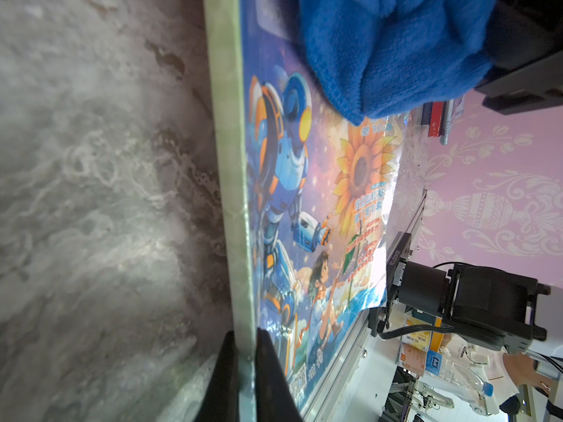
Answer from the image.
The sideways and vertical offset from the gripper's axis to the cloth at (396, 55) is 6 centimetres to the right and 10 centimetres up.
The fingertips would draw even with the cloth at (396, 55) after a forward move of 5 centimetres.
